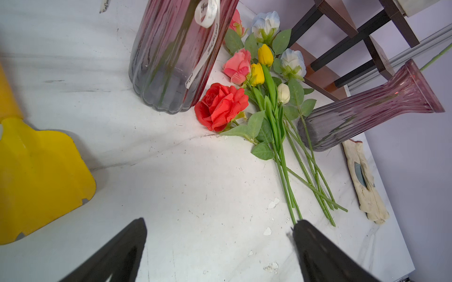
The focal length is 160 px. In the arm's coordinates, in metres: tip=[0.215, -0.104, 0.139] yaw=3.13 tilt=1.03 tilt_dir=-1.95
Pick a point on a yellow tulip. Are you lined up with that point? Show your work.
Yellow tulip: at (264, 54)
Where the gripper would land if lowered straight down: (169, 225)
Gap right in the picture ≈ 0.154 m
Gap up in the picture ≈ 0.327 m
Picture right, in the arm's axes = (cos(yaw), sin(yaw)) = (cos(3.13), sin(3.13)) = (-1.000, 0.012)
Picture up, in the arm's axes = (-sin(yaw), cos(yaw)) = (-0.012, -1.000)
Move = gap right × picture right + gap up × picture up = 0.154 × (-1.000, 0.012) + 0.327 × (-0.012, -1.000) = (-0.158, -0.325) m
Target = tip + move = (0.215, -0.104) + (-0.158, -0.325) = (0.057, -0.429) m
Distance to move = √((-0.158)² + (-0.325)²) = 0.361 m
Lined up (within 0.02 m)? 0.361 ≥ 0.02, so no
